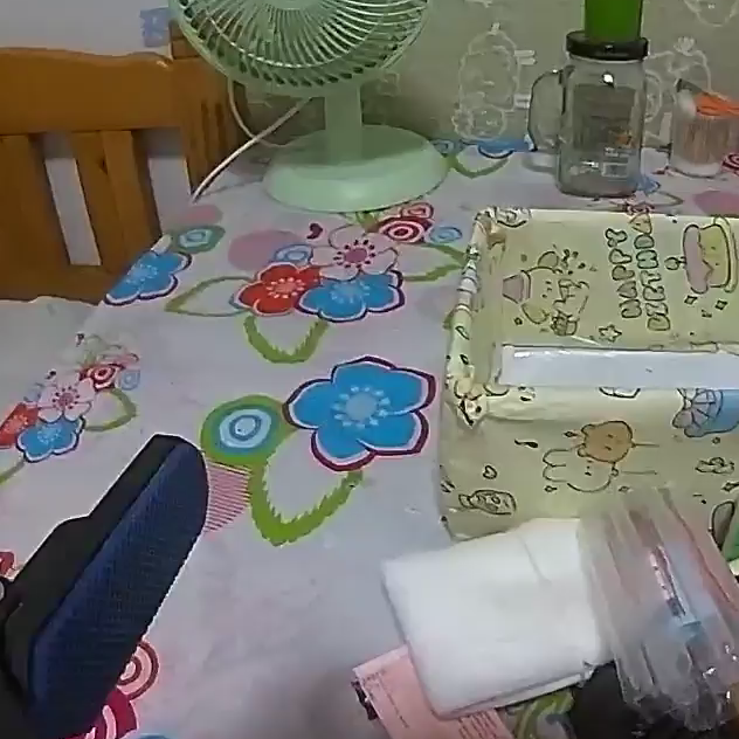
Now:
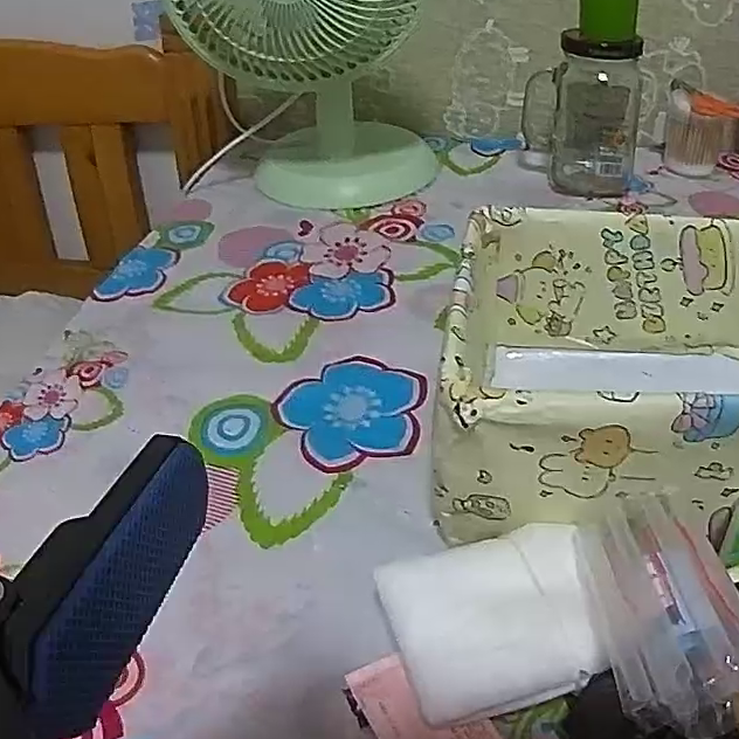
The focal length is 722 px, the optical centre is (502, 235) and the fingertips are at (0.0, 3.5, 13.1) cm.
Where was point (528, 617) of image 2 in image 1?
[533, 610]
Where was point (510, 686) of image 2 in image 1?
[515, 678]
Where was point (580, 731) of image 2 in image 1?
[584, 722]
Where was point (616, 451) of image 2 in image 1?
[618, 446]
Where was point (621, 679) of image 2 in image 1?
[623, 670]
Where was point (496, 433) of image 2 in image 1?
[500, 429]
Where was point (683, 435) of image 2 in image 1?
[684, 430]
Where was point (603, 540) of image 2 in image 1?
[606, 534]
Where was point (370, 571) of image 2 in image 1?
[378, 565]
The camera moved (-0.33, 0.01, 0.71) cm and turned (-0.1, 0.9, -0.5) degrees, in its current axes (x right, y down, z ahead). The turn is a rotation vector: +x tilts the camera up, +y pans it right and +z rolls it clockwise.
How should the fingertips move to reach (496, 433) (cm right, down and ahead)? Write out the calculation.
In image 1: (500, 429)
Lens distortion: small
Corrected for the turn = (500, 429) rotated by (0.1, -0.9, 0.5) degrees = (487, 428)
Parallax in x = 487 - 496 = -9 px, too small to triangulate
Estimated depth ≈ 25.8 cm
Right of the camera = (x - centre x) · depth / focal length = (496 - 502) · 25.8 / 722 = -0.2 cm
Down from the camera = (y - centre y) · depth / focal length = (433 - 235) · 25.8 / 722 = 7.1 cm
From the fingertips = (right, down, depth) - fingertips = (-0.2, 7.1, 25.8) - (0.0, 3.5, 13.1) = (-0.2, 3.6, 12.7) cm
Between the fingers? no
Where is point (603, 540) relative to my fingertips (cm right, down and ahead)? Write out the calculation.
In image 1: (606, 534)
Lens distortion: too large to triangulate
Estimated depth ≈ 25.2 cm
Right of the camera ≈ 3.8 cm
Down from the camera ≈ 11.4 cm
From the fingertips = (right, down, depth) - fingertips = (3.8, 11.4, 25.2) - (0.0, 3.5, 13.1) = (3.8, 7.9, 12.1) cm
Between the fingers? no
